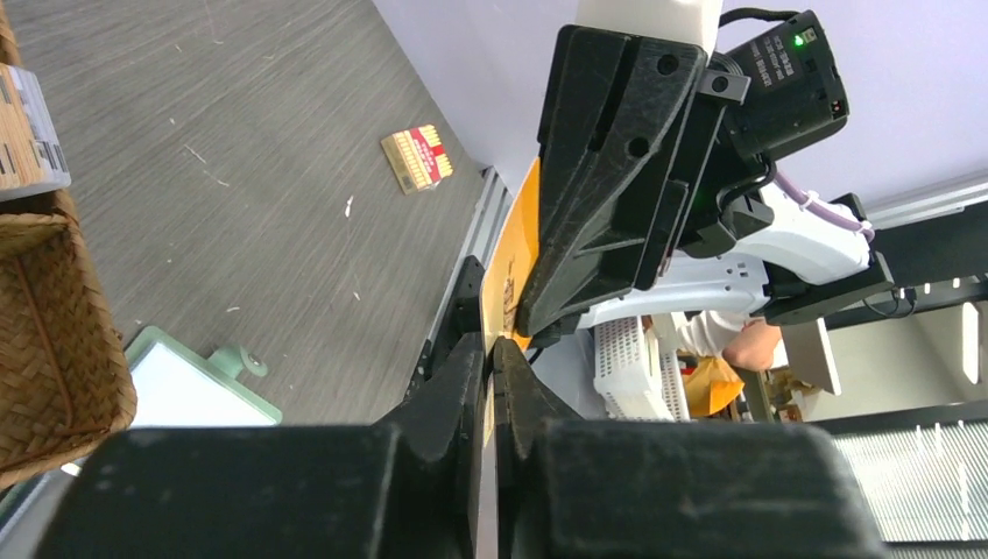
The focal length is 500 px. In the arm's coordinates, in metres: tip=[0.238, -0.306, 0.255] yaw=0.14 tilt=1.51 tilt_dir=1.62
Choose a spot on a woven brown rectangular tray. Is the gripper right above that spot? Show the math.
Woven brown rectangular tray: pixel (66, 387)
Spot straight below the gripper: (102, 459)
Gap right in the image ≈ -0.029 m
Gap up in the image ≈ 0.029 m
Image right, in the arm's axes = (cos(yaw), sin(yaw)) = (cos(0.14), sin(0.14)) = (0.990, 0.140)
Image up, in the arm's axes = (-sin(yaw), cos(yaw)) = (-0.140, 0.990)
Move = gap right × image right + gap up × image up = -0.029 × (0.990, 0.140) + 0.029 × (-0.140, 0.990) = (-0.033, 0.025) m
New position = tip + move = (0.238, -0.306) + (-0.033, 0.025) = (0.205, -0.281) m
Distance to move = √((-0.033)² + 0.025²) = 0.041 m
Lined up (within 0.02 m)? 0.041 ≥ 0.02, so no
